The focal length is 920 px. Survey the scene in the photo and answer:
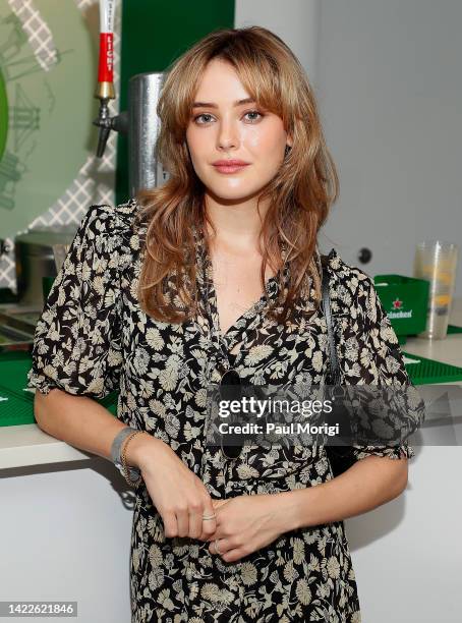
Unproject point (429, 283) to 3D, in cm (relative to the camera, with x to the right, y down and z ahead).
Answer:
(48, -7, 222)

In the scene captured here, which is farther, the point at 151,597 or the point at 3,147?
the point at 3,147

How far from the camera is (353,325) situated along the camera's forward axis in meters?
1.35

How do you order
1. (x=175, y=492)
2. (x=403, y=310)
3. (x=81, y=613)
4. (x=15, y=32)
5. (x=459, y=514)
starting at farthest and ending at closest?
(x=15, y=32), (x=403, y=310), (x=459, y=514), (x=81, y=613), (x=175, y=492)

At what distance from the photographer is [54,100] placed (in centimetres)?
282

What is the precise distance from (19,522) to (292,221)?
2.08ft

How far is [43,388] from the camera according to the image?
134 cm

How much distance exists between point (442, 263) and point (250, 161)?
1.04 metres

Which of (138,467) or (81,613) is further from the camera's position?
(81,613)

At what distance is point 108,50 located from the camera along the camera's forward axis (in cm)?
207

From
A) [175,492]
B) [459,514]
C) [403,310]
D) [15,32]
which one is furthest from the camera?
[15,32]

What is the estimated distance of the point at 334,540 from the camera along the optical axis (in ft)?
4.66

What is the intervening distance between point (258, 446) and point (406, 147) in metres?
2.85

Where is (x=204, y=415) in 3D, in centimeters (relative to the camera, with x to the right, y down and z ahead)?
(-4, 15, 129)

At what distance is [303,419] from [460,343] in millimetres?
986

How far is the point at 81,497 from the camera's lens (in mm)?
1498

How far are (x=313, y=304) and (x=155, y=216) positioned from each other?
0.27 m

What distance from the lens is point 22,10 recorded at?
2.73 meters

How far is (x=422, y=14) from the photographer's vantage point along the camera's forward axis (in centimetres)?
387

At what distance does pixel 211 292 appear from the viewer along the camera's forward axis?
1335 millimetres

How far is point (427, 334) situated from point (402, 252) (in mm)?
1819

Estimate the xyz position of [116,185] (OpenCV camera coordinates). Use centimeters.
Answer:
(-37, -40, 294)
